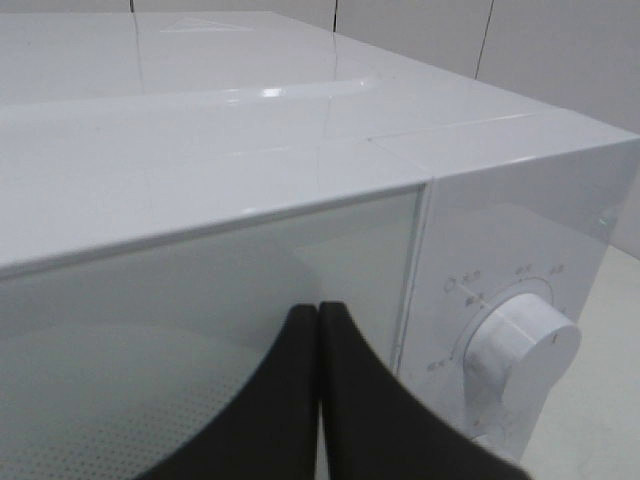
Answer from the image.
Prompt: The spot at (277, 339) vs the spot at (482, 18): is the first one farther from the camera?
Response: No

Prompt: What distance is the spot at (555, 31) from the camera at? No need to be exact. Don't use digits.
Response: Fifty-eight centimetres

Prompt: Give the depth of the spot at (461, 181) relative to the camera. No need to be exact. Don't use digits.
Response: Thirteen centimetres

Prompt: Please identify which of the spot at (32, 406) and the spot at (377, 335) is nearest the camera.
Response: The spot at (32, 406)

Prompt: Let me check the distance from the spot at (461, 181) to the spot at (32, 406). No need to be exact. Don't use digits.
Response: Eleven centimetres

